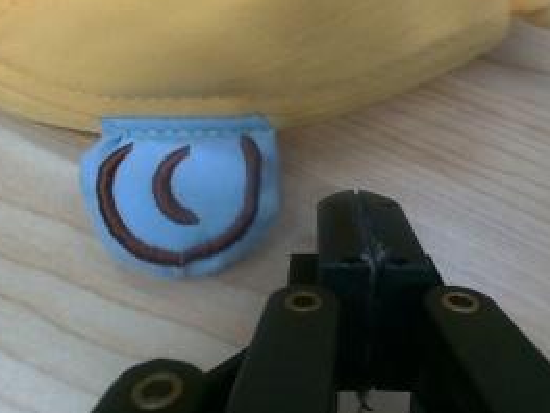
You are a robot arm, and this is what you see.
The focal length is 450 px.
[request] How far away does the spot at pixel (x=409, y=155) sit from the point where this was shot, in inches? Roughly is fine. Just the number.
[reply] 5
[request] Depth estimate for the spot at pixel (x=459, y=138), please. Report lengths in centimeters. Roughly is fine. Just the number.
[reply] 13
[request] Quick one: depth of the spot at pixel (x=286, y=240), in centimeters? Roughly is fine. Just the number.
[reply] 12
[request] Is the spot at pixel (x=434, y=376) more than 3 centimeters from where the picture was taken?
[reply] yep
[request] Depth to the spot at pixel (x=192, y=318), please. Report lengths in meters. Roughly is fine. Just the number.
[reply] 0.11
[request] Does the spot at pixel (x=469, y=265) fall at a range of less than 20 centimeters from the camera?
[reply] yep
